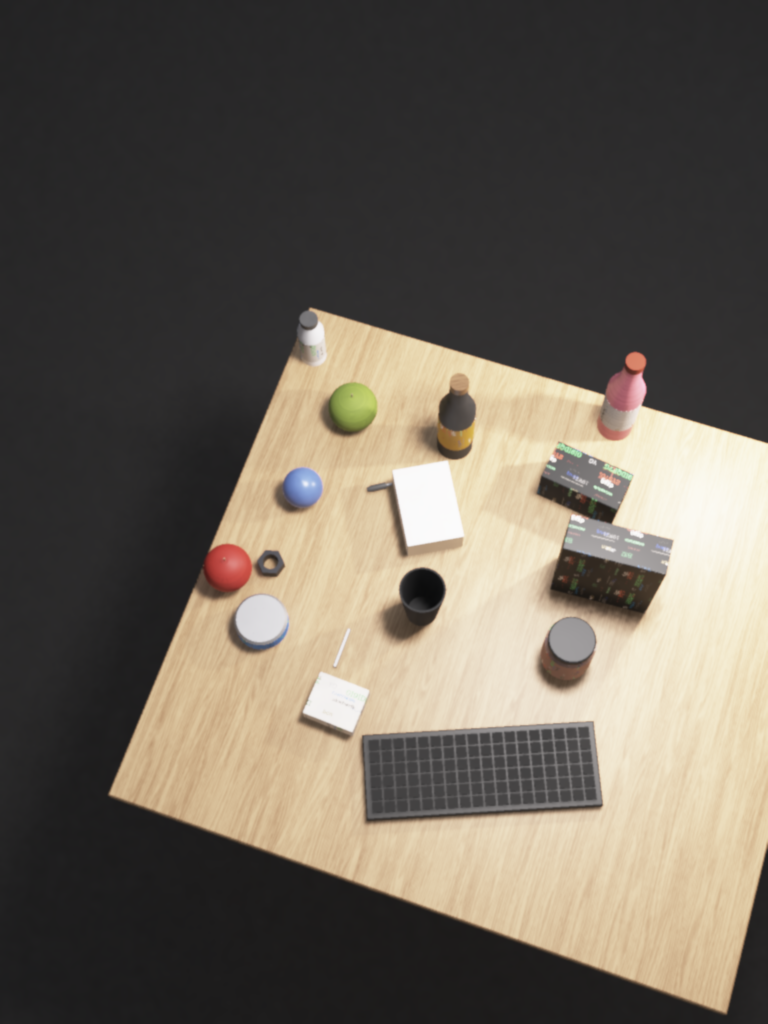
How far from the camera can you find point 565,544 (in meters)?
2.03

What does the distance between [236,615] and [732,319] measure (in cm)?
167.8

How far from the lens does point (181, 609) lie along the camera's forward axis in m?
3.06

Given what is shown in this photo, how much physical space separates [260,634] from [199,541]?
99.5 centimetres

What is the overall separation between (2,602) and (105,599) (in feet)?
0.76

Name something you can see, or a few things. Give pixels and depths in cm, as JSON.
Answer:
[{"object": "box", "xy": [427, 508], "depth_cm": 221.0}, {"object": "bottle", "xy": [456, 419], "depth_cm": 215.6}]

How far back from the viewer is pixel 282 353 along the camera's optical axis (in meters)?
3.29

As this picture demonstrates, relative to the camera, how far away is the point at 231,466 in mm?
3181

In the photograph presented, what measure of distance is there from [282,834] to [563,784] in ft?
1.42

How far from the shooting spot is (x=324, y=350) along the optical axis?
2338mm

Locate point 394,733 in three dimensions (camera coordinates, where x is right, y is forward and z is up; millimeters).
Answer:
(16, 2117, -341)

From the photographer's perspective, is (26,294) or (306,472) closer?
(306,472)

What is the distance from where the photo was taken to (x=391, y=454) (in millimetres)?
2300

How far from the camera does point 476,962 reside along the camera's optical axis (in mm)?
2779

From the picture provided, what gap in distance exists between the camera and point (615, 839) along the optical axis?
6.781ft

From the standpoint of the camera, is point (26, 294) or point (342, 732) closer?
point (342, 732)

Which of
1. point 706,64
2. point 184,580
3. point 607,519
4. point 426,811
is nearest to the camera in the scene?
point 426,811

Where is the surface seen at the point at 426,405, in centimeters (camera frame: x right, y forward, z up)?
(7.2, 233.2, 18.1)
